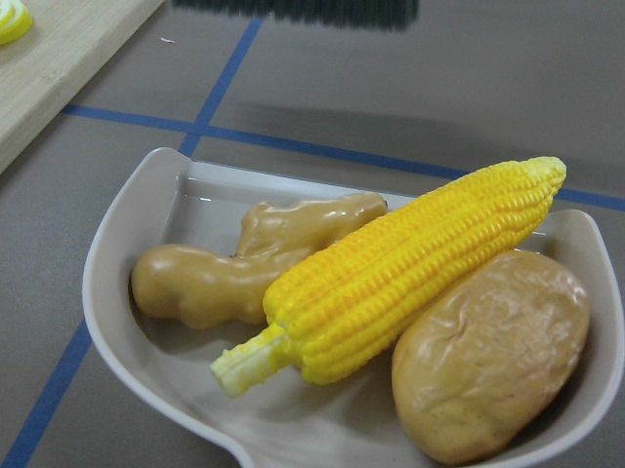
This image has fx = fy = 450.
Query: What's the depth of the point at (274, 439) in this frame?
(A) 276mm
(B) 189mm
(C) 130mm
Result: B
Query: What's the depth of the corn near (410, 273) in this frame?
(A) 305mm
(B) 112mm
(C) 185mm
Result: C
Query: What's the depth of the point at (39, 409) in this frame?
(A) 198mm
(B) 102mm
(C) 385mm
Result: A
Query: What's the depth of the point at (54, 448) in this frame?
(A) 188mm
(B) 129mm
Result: A
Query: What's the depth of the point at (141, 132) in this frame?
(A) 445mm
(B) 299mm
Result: B
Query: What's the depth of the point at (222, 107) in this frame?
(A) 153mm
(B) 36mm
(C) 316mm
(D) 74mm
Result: C
